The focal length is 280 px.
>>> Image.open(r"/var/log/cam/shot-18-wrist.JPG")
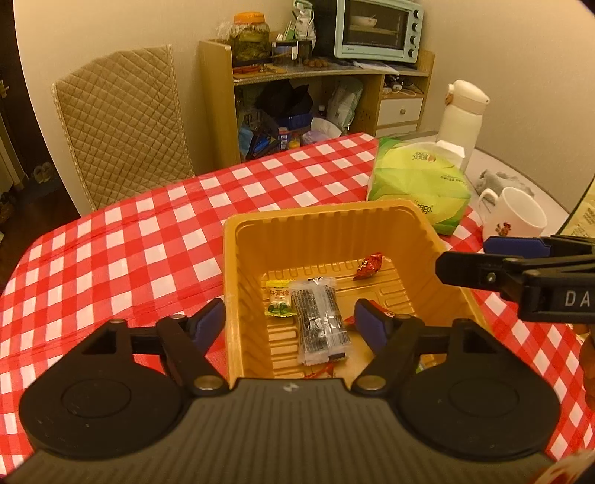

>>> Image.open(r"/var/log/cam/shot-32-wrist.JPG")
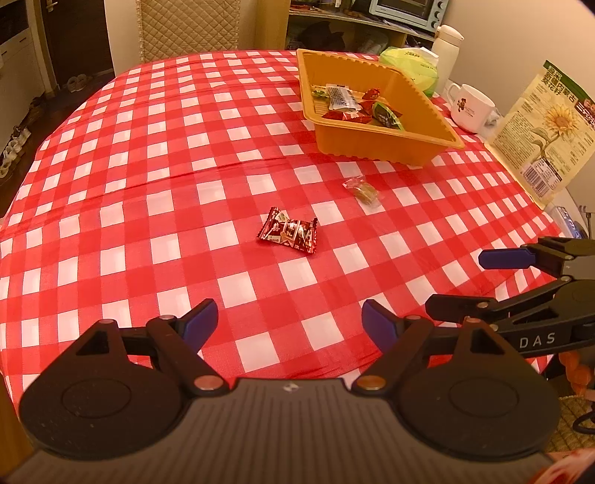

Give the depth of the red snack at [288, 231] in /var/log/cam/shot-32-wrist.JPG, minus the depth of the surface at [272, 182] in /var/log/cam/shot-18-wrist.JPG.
-172 mm

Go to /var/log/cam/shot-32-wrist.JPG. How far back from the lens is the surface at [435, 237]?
291 mm

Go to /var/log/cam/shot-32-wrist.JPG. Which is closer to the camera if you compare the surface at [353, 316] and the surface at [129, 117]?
the surface at [353, 316]

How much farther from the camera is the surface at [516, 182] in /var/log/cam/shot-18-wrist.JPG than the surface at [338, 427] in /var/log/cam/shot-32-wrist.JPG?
363 mm

